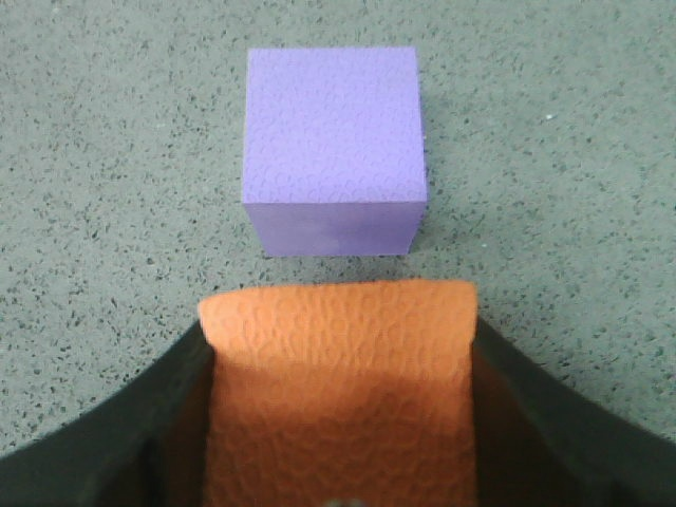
how far away is the spot at pixel (x=240, y=261) from the camera in this shot
22 centimetres.
Depth of the spot at pixel (x=530, y=381) from the viewer?
9 centimetres.
How far away does the spot at pixel (x=630, y=226) sit from the point where this was shot?
22 centimetres.
I'm checking: the spot at pixel (x=656, y=153) further than 20 centimetres from the camera?
Yep.
Determine the distance from the spot at pixel (x=477, y=474) to the spot at pixel (x=630, y=226).
17 centimetres.
